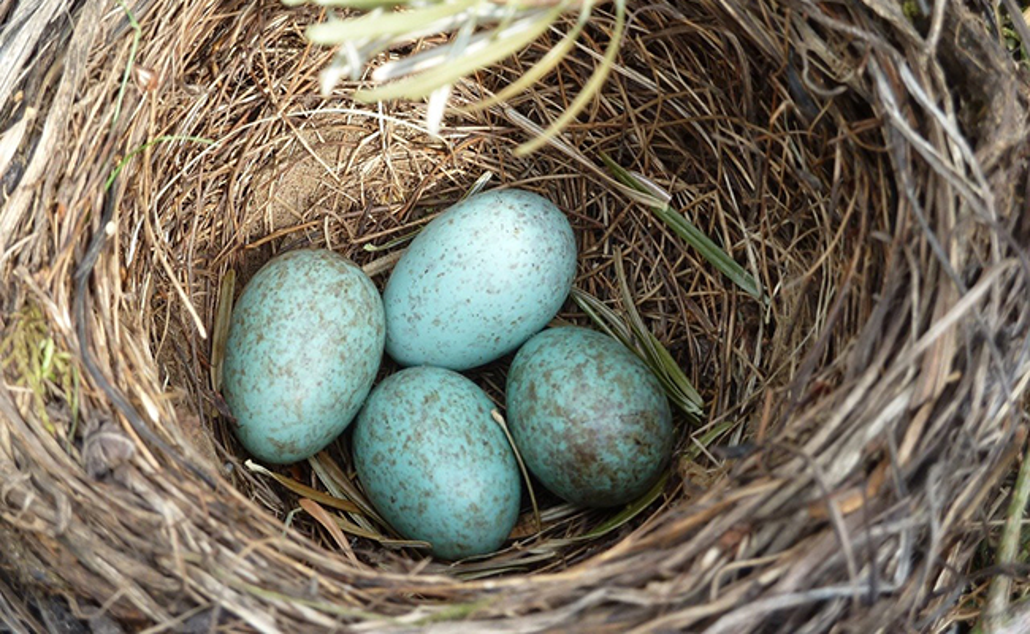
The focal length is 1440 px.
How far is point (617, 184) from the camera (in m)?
0.201
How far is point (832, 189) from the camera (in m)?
0.172
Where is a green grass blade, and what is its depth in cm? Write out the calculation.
Position in the image: (691, 235)
Edges: (601, 156), (766, 300)
Span in pixels = √((766 - 601)² + (300 - 156)²) = 219 px
Physical span ≈ 2.9 cm
Distance from the camera = focal length × physical span / span in pixels = 1440 × 2.9 / 219 = 19.1 cm
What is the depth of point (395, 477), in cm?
18.5
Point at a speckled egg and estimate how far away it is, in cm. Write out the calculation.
Position in the image: (301, 354)
Edges: (268, 462), (331, 252)
Span in pixels = √((331 - 268)² + (462 - 252)²) = 219 px
Physical span ≈ 2.8 cm
Distance from the camera = focal length × physical span / span in pixels = 1440 × 2.8 / 219 = 18.4 cm
